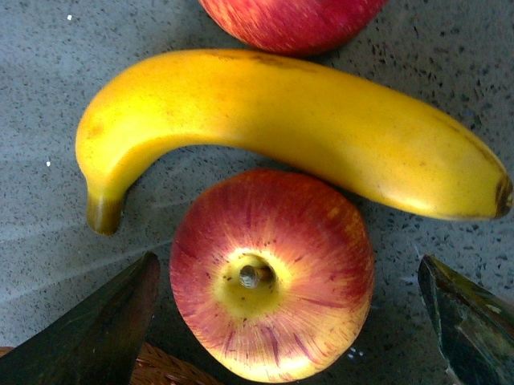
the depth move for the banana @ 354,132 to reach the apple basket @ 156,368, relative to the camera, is farther
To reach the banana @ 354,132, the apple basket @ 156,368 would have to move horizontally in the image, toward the right.
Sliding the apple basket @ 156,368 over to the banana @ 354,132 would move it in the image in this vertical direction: up.
